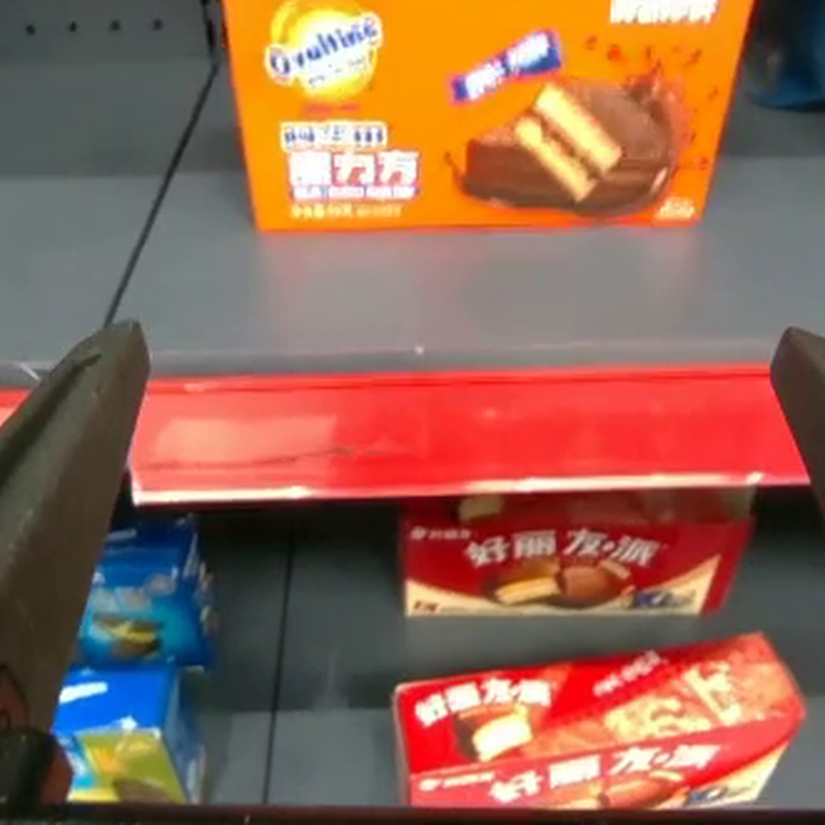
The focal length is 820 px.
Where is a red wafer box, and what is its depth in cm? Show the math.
Location: (651, 729)
Opposite edges: (403, 766), (803, 711)
Size in the image = √((803 − 403)² + (766 − 711)²) = 404 px
Actual size ≈ 25.0 cm
Depth = focal length × actual size / size in the image = 820 × 25.0 / 404 = 50.7 cm
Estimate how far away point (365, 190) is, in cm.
31.9
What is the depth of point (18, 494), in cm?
8.7
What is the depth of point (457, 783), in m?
0.473
